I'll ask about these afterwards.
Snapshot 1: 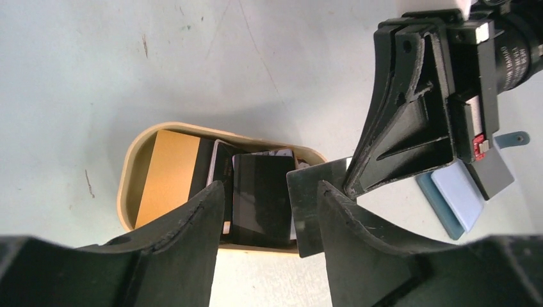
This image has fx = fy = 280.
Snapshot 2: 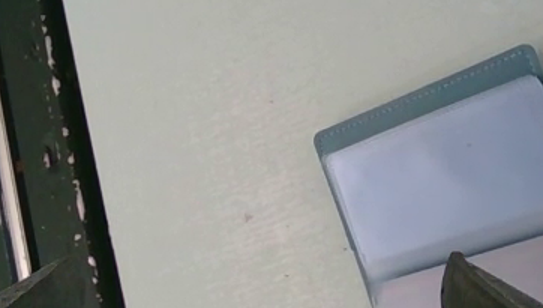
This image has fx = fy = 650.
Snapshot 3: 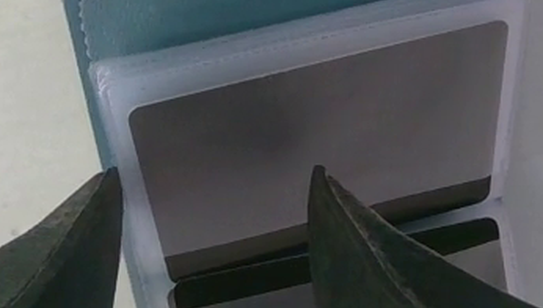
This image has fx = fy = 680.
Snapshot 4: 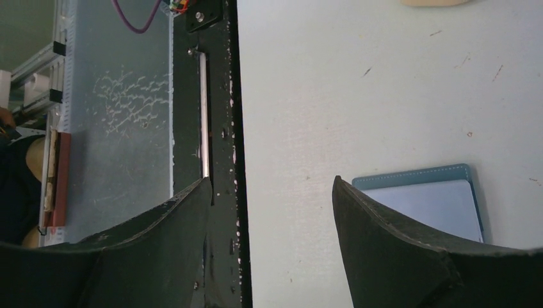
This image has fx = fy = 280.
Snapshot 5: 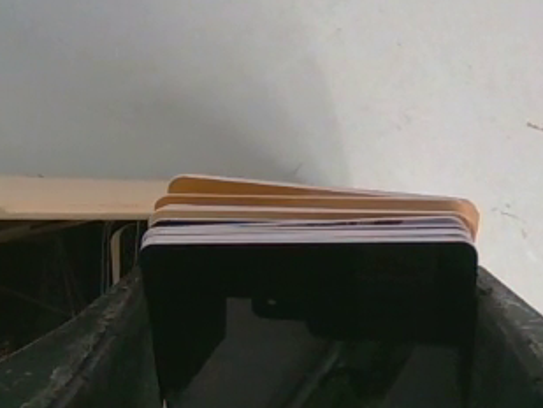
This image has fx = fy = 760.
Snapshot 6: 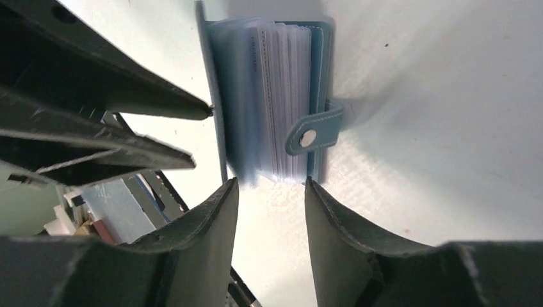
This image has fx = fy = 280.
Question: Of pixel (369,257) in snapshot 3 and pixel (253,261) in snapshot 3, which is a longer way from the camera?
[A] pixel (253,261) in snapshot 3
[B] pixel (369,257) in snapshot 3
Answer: [A]

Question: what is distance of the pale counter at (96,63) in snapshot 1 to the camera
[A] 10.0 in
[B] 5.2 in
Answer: [A]

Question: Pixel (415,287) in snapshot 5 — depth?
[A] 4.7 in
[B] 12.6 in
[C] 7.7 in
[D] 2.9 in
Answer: [A]

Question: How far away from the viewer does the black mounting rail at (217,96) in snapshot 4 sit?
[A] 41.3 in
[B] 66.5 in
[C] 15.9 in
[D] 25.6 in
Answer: [C]

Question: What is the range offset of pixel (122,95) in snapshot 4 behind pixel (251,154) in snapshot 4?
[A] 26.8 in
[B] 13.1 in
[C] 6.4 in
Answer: [C]

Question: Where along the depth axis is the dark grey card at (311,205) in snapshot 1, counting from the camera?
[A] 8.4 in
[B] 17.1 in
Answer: [A]

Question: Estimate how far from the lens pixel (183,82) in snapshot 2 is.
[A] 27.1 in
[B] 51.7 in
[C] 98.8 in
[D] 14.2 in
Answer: [D]

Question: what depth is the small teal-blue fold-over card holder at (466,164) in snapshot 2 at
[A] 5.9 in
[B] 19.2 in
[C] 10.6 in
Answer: [C]

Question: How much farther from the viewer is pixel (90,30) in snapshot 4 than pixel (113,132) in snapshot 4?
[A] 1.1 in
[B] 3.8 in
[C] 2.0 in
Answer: [B]

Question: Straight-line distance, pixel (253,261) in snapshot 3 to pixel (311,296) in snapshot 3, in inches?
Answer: 0.6 in

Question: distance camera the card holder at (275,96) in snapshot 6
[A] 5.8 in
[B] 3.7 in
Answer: [A]

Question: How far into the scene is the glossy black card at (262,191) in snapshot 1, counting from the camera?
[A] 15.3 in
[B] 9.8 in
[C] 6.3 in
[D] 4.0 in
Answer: [B]

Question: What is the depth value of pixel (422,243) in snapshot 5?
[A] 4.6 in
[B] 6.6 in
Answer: [A]

